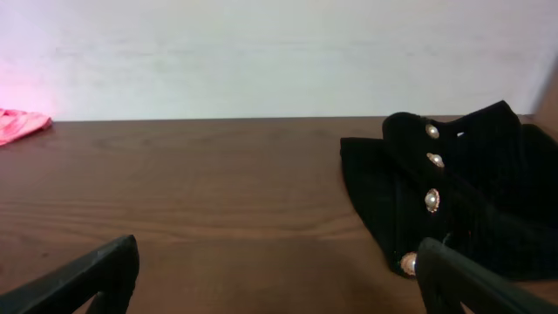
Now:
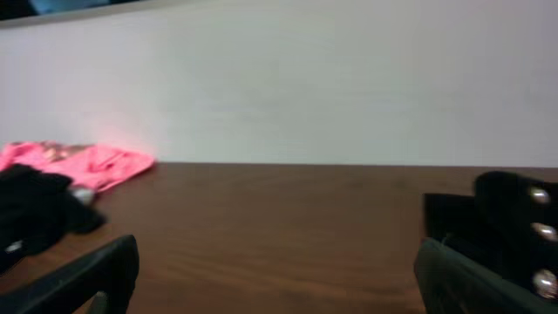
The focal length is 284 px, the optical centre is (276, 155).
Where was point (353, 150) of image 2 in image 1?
[276, 103]
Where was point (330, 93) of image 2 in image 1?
[251, 41]
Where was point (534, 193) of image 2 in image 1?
[429, 129]
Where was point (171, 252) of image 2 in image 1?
[69, 214]
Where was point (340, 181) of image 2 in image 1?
[263, 133]
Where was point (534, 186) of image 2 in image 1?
[429, 123]
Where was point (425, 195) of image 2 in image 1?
[342, 140]
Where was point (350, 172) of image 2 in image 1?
[274, 124]
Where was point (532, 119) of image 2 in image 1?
[431, 72]
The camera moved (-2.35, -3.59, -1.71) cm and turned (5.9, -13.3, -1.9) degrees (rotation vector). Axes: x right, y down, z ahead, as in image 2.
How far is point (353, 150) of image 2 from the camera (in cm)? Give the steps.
Match in image 1: (276, 103)
Lens distortion: small
With the camera's turn undone = (276, 103) rotated by (-5.9, 13.3, 1.9) degrees = (344, 133)
Disparity in y = 133 - 150 = -17 px
Pixels from centre = 133 - 155 = -22 px
Depth = (focal length * move down - pixels from centre * move ahead) / disparity = (284 * (-3.59) - (-22) * (-1.71)) / (-17) = (-1019.56 - 37.62) / (-17) = -1057.18 / (-17) = 62.2 cm
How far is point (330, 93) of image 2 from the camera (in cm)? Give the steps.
Match in image 1: (251, 41)
Lens distortion: small
With the camera's turn undone = (251, 41) rotated by (-5.9, 13.3, 1.9) degrees = (320, 73)
Disparity in y = 73 - 93 = -20 px
Pixels from centre = 73 - 155 = -82 px
Depth = (focal length * move down - pixels from centre * move ahead) / disparity = (284 * (-3.59) - (-82) * (-1.71)) / (-20) = (-1019.56 - 140.22) / (-20) = -1159.78 / (-20) = 58.0 cm
